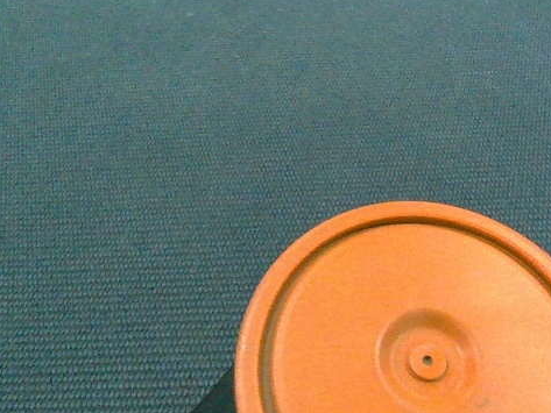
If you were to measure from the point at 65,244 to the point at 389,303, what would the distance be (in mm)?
139

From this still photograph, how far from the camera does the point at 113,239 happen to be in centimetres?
17.0

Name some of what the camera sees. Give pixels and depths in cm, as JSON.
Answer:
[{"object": "round orange cap", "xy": [425, 361], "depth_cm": 6.2}]

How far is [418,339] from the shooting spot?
0.205ft

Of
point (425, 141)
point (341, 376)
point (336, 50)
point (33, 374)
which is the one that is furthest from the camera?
point (336, 50)

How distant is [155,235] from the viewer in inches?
6.63

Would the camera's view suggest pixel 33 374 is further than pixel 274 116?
No

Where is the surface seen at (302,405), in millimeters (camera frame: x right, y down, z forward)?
(4, 27, 61)

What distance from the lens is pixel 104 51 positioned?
0.244 metres

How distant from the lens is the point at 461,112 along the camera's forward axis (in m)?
0.191

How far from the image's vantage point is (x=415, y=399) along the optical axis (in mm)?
60

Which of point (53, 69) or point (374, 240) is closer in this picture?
point (374, 240)

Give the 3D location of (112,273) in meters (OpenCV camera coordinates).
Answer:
(-0.054, 0.023, 0.161)

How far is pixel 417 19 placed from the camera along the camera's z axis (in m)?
0.235

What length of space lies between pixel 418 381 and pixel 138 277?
0.118 metres

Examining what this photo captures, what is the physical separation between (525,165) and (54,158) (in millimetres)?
185

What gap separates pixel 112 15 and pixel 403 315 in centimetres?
25.4

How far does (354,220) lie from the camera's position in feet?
0.232
